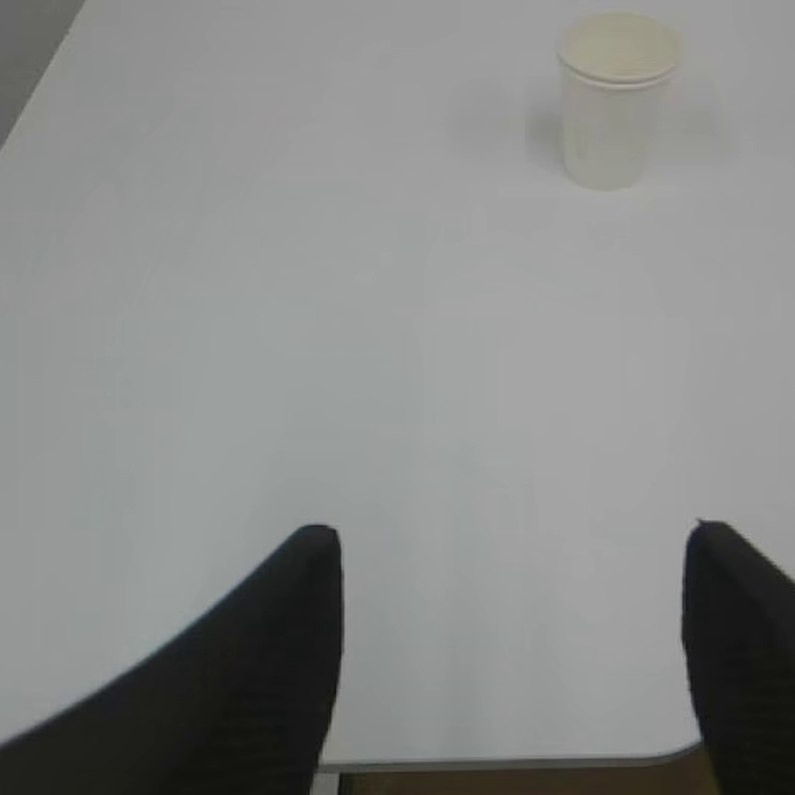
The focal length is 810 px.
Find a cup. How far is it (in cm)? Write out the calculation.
Position in the image: (621, 57)
Edges: (562, 101), (660, 101)
Size in the image = 660 - 562 = 98 px
Physical size ≈ 6.0 cm
Distance from the camera = focal length · physical size / size in the image = 810 · 6.0 / 98 = 49.6 cm
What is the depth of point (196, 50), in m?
0.615
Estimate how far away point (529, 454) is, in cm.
40.1
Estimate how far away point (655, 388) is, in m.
0.426
